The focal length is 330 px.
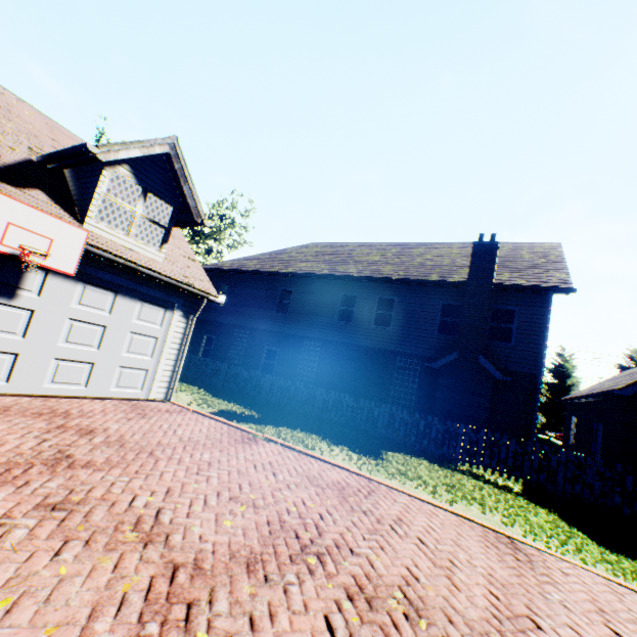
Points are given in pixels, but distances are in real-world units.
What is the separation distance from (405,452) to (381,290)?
8.12 m

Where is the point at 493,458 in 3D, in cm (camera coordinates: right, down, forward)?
(532, 426, 986)

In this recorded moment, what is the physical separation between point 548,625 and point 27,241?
981cm

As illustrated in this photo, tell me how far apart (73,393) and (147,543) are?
241 inches

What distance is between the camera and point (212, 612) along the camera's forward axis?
2.56 metres

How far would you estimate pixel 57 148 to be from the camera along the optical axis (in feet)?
31.7

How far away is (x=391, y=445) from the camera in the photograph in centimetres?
1082

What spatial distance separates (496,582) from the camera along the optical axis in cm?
415

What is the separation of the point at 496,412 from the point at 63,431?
529 inches

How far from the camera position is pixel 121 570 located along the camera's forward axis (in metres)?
2.78

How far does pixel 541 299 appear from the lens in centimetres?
1292

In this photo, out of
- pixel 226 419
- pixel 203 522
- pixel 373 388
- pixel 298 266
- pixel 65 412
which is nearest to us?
pixel 203 522

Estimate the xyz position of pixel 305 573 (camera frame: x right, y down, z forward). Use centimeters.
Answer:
(-13, 262, 334)

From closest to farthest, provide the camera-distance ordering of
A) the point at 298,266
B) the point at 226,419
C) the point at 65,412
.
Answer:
the point at 65,412, the point at 226,419, the point at 298,266

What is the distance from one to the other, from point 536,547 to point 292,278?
51.2ft

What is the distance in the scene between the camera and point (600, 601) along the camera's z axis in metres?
4.36

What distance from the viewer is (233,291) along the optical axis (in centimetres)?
2086

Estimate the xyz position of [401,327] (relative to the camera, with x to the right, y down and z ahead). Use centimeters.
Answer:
(389, 44, 1526)

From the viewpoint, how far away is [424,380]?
1419cm

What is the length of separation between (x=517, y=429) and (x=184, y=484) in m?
12.2

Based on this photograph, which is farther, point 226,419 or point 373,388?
point 373,388

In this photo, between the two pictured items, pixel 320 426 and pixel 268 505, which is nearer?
pixel 268 505

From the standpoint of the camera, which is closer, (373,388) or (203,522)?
(203,522)
